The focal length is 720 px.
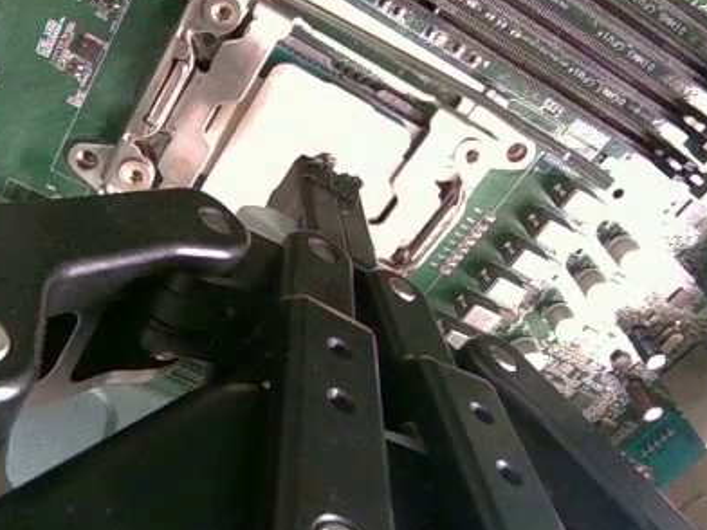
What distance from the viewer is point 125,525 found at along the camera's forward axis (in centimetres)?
6.3

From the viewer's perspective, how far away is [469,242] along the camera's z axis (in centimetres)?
20.1

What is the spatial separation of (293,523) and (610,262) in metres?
0.165

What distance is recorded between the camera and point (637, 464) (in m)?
0.251

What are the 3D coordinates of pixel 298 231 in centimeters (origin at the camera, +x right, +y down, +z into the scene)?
(-1.0, -0.6, 13.1)

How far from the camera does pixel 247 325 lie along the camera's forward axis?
11.2 centimetres

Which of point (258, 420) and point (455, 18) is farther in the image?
point (455, 18)

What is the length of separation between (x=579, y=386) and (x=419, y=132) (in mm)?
109

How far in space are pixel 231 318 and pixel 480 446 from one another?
0.045 meters

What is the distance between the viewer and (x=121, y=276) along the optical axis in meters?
0.096

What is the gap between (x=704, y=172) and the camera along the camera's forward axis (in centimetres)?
18.1

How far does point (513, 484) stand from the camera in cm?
8.7

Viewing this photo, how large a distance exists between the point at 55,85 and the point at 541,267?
13.5 centimetres

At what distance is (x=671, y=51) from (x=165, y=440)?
15.3 centimetres

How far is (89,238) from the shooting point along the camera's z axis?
9.1cm

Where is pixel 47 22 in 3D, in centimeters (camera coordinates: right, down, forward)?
(-7.0, -5.6, 15.6)

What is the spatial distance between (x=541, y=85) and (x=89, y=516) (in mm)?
148

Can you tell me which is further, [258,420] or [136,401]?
[136,401]

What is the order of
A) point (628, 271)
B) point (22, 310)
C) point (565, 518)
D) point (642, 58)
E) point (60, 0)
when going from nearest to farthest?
point (22, 310), point (565, 518), point (60, 0), point (642, 58), point (628, 271)

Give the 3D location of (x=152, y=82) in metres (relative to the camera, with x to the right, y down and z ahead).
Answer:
(-0.047, -0.043, 0.161)

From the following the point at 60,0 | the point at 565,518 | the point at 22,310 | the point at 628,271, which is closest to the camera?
the point at 22,310

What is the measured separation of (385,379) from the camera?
0.108m

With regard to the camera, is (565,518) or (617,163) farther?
(617,163)
